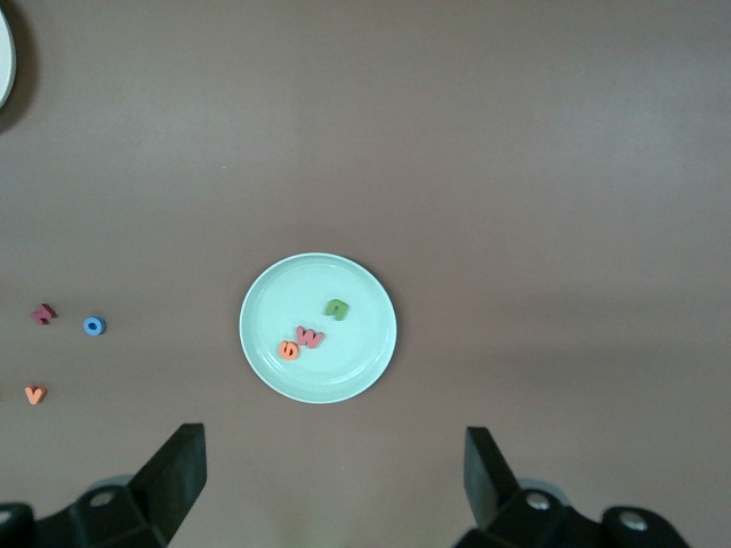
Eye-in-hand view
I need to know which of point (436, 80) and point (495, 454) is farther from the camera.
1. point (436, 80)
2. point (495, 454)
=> 1
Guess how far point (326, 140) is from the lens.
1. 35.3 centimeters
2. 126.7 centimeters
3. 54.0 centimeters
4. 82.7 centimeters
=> 3
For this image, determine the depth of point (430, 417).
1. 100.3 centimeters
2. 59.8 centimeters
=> 2
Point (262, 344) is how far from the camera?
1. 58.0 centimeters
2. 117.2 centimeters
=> 1
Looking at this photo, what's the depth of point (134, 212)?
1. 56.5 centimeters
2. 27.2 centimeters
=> 1
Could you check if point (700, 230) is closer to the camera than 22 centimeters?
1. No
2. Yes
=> 1
